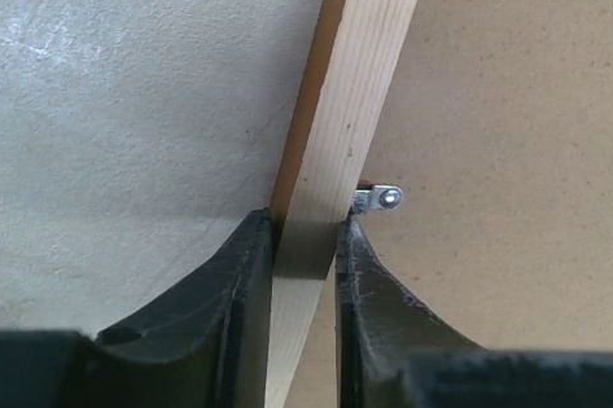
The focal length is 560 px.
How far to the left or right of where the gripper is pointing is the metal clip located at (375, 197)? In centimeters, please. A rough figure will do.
Right 2 centimeters.
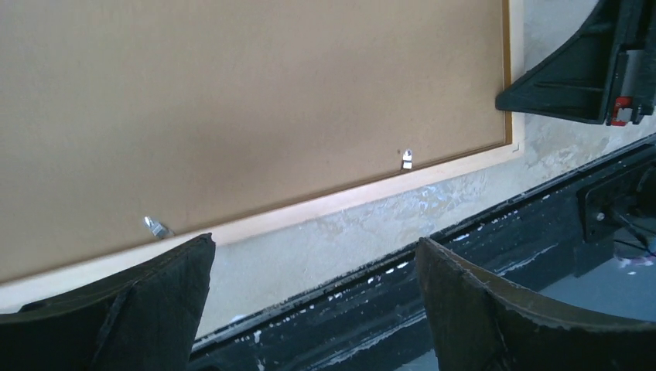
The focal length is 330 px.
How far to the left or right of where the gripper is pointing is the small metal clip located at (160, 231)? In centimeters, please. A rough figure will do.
Left 11 centimeters.
